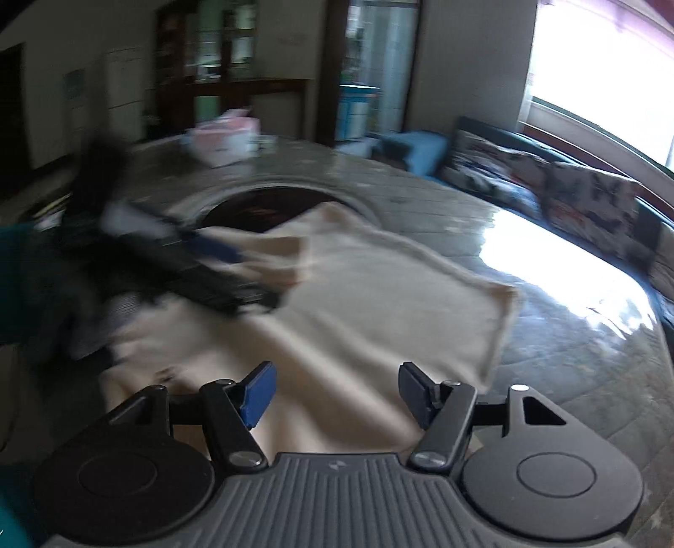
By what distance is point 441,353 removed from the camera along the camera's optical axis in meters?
0.235

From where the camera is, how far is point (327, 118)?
2362mm

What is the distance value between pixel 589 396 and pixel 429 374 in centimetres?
17.2

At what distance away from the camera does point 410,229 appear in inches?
15.86

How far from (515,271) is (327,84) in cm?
250.1

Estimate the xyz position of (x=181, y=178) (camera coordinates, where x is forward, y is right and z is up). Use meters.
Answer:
(0.488, -0.279, 0.206)

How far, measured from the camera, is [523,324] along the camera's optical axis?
278 mm

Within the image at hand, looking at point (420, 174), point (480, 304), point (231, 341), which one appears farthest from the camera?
point (420, 174)

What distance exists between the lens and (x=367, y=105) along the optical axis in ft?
10.374

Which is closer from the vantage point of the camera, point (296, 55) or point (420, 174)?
point (420, 174)

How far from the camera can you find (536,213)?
1383 millimetres

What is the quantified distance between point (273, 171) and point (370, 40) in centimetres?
417.1

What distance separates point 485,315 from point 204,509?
0.282m

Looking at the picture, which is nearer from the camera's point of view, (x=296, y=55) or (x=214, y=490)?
(x=214, y=490)

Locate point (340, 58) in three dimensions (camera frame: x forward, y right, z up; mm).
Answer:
(2079, 30, 1945)

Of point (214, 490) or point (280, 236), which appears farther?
point (280, 236)

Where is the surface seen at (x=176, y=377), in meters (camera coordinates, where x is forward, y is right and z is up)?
(0.190, -0.110, -0.058)

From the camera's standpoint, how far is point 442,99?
1.729 meters

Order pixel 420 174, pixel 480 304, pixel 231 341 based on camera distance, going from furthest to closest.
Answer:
pixel 420 174 → pixel 480 304 → pixel 231 341

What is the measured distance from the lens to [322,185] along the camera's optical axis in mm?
493

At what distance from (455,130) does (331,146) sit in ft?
3.862

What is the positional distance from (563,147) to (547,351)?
2251mm

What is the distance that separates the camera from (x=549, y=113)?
1.730 meters
